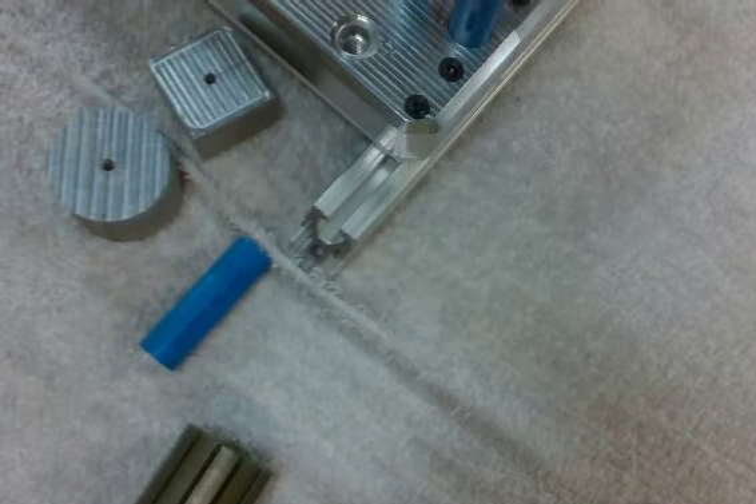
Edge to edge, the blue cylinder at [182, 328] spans 1.8 cm.
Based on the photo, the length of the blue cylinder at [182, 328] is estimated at 6.4 cm.
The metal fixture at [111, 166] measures 4.8 cm across.
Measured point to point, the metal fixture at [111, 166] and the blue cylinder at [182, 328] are 7.2 cm apart.
